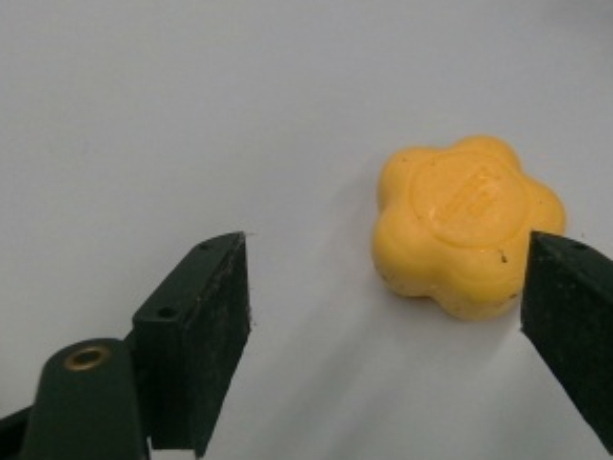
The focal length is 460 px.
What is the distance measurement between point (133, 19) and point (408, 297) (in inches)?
8.84

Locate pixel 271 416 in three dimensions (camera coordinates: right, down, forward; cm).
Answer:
(-1.1, 6.2, 15.0)

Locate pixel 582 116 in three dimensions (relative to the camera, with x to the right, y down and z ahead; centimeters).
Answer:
(12.4, -5.1, 19.6)

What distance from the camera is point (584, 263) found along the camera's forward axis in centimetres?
8.1

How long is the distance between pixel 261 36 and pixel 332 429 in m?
0.200

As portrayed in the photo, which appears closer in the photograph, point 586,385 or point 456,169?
point 586,385

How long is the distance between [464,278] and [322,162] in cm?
8.9

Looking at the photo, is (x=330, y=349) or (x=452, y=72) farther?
(x=452, y=72)

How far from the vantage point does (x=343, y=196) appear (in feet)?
0.623

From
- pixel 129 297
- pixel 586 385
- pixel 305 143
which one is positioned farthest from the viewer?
pixel 305 143

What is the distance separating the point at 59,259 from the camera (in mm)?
192

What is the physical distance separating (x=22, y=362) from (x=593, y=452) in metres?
0.196

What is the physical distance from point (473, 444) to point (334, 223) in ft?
0.305

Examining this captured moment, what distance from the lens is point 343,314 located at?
165 mm

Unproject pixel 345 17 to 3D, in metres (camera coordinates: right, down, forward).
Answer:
(0.022, -0.116, 0.249)

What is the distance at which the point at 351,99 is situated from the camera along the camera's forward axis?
0.713 feet

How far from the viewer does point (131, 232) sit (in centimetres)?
19.5

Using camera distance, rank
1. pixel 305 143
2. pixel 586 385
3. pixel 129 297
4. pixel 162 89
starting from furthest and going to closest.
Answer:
1. pixel 162 89
2. pixel 305 143
3. pixel 129 297
4. pixel 586 385

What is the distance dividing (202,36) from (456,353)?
8.24 inches

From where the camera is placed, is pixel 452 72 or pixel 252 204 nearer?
pixel 252 204

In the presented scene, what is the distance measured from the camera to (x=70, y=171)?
0.708 ft

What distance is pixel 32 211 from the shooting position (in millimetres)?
207

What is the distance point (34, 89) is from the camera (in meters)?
0.248
